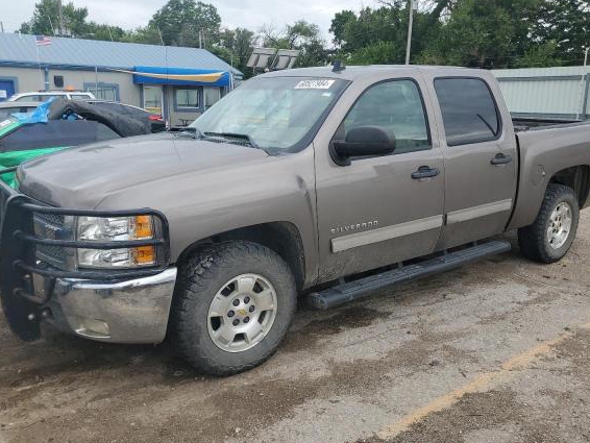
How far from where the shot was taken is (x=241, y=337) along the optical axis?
355 centimetres

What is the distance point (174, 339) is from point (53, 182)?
114 centimetres

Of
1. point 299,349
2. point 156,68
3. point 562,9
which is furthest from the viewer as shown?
point 562,9

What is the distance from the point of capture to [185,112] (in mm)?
28562

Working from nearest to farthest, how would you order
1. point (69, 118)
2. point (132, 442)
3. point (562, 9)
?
point (132, 442)
point (69, 118)
point (562, 9)

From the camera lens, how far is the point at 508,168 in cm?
493

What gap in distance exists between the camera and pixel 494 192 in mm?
4844

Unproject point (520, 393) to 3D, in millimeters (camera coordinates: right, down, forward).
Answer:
(1323, 1008, 3376)

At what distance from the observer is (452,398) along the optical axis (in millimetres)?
3319

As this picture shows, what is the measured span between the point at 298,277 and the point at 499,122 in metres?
2.42

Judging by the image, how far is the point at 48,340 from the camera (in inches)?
159

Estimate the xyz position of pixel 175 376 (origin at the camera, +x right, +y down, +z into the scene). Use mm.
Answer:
(-735, 957, 3548)

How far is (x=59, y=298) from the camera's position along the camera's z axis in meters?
3.05

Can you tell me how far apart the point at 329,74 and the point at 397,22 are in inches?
1514

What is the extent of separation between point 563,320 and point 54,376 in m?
3.69

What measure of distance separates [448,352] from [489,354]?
27 centimetres

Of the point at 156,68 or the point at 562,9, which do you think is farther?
the point at 562,9

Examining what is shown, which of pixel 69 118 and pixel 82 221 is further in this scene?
pixel 69 118

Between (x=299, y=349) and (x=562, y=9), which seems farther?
(x=562, y=9)

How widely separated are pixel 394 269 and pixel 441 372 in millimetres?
1044

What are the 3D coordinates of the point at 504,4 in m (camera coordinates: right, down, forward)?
(12.81, -13.29, 35.38)

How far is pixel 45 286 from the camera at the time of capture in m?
3.10

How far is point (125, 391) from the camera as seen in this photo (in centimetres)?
338
